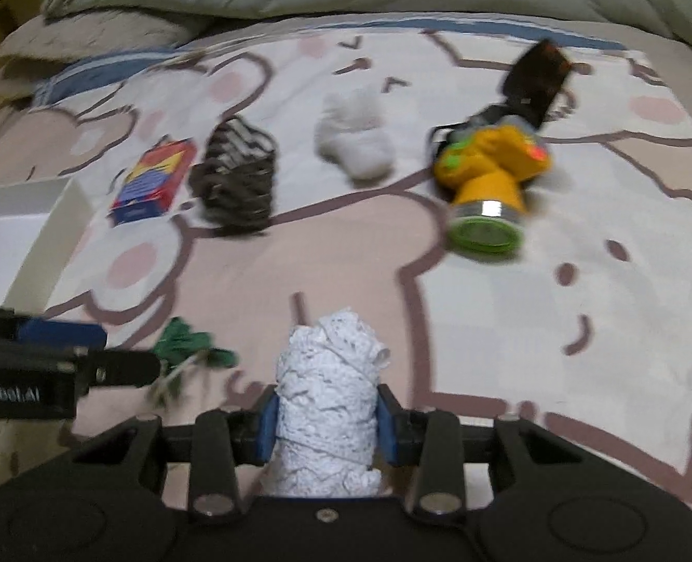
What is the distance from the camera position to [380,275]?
232 mm

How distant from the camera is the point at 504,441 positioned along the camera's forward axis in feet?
0.248

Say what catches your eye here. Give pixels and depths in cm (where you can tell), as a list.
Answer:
- white box (62,228): 28.5 cm
- bear-print bedspread (555,353): 18.9 cm
- white lace roll (330,399)

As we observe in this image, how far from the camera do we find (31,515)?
0.123 feet

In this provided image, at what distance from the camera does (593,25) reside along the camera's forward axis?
16.08 inches

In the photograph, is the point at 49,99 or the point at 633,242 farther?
the point at 49,99

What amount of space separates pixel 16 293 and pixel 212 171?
0.199 meters

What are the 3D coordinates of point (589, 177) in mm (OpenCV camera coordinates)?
(188, -81, 249)

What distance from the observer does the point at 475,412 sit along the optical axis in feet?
0.592

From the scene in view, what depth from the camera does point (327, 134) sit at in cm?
28.4

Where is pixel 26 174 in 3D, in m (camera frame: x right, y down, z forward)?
(-0.450, -0.159, 0.396)

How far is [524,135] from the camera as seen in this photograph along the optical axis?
0.202 metres

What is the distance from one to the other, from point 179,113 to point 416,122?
26.1cm

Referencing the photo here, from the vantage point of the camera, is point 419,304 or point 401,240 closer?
point 419,304

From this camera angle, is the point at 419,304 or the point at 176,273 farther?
the point at 176,273

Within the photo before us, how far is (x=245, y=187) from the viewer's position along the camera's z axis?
0.812 feet

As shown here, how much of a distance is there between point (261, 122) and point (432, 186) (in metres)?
0.173

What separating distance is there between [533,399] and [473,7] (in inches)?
21.70
